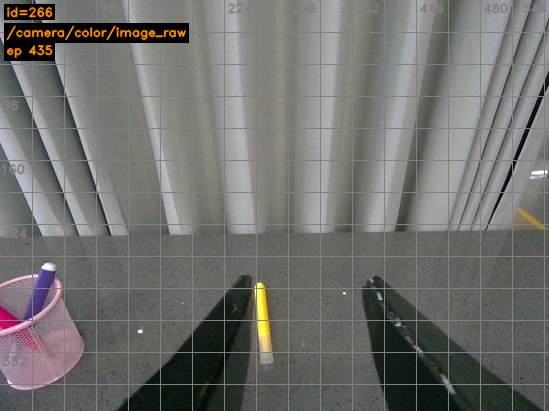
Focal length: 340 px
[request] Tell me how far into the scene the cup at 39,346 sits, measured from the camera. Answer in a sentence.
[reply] In this image, the depth of the cup at 39,346 is roughly 0.365 meters.
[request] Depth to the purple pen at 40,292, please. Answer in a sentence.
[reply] The range from the camera to the purple pen at 40,292 is 0.389 meters.
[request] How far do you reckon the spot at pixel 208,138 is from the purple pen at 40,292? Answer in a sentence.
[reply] As the crow flies, the spot at pixel 208,138 to the purple pen at 40,292 is 0.357 meters.
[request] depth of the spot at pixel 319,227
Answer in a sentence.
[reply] The distance from the camera to the spot at pixel 319,227 is 0.678 meters.
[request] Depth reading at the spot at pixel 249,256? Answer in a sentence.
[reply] The spot at pixel 249,256 appears at a camera distance of 0.606 meters.
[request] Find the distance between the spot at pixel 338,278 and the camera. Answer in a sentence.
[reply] The distance between the lens and the spot at pixel 338,278 is 0.546 meters.
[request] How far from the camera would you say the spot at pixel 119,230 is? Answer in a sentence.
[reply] From where the picture was taken, the spot at pixel 119,230 is about 0.670 meters away.
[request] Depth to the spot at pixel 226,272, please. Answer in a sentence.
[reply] The scene depth at the spot at pixel 226,272 is 0.569 meters.
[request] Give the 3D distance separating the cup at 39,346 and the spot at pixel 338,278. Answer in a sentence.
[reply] The distance from the cup at 39,346 to the spot at pixel 338,278 is 0.402 meters.
